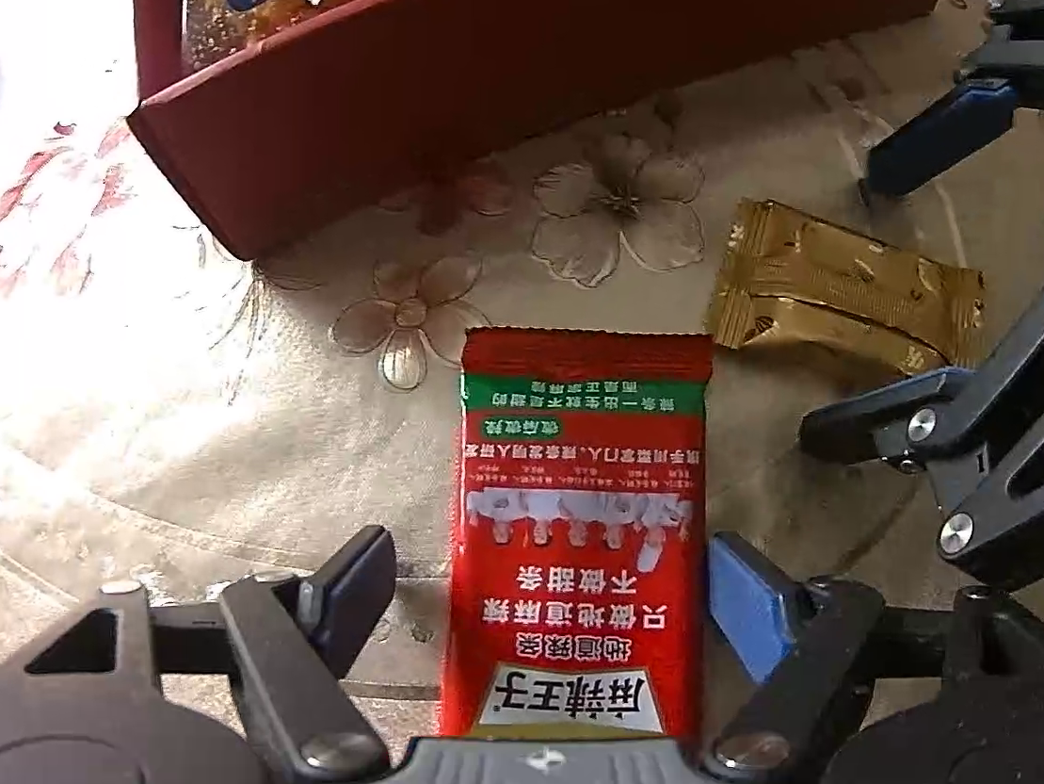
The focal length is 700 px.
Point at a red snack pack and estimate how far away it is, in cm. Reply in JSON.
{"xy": [577, 578], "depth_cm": 13.9}
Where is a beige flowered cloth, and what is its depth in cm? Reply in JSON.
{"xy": [91, 399], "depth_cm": 17.9}
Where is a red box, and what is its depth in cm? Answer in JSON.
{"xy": [409, 79], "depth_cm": 15.9}
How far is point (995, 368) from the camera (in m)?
0.102
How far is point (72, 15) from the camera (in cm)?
75.2
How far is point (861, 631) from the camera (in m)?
0.084
